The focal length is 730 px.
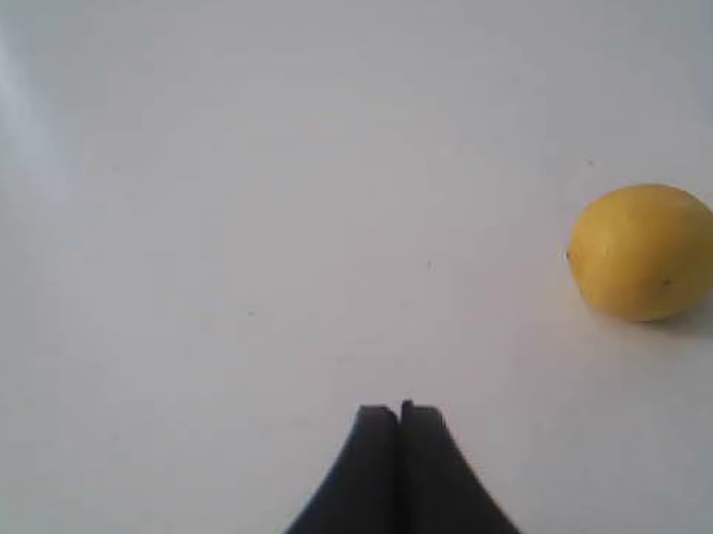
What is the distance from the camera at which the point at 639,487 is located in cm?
24.7

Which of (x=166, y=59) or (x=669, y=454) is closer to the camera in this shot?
(x=669, y=454)

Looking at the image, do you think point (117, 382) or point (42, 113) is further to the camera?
point (42, 113)

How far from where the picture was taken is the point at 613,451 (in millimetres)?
259

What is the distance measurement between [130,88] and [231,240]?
7.67 inches

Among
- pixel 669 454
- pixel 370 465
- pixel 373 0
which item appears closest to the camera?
pixel 370 465

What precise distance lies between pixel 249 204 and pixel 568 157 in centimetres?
17.9

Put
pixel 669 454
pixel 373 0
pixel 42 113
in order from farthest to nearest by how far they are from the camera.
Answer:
1. pixel 373 0
2. pixel 42 113
3. pixel 669 454

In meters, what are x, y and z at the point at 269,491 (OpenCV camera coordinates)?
(-0.030, 0.079, 0.257)

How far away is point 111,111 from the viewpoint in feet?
1.573

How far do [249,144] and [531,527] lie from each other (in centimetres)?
28.2

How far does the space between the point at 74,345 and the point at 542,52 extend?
1.181 ft

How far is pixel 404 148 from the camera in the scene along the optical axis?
1.389ft

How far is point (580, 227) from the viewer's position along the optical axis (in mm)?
296

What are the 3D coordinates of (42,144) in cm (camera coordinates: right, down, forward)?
(-18.9, -7.4, 45.2)

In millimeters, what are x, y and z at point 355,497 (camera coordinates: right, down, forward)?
(0, 27, 87)

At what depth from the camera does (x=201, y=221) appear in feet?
1.253

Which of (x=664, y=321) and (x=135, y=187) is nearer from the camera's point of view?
(x=664, y=321)

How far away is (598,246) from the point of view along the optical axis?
282 millimetres

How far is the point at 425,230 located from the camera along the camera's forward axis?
0.364 meters

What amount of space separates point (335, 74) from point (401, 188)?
0.144m

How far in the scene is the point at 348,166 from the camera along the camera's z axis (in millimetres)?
413

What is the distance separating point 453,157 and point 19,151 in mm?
258
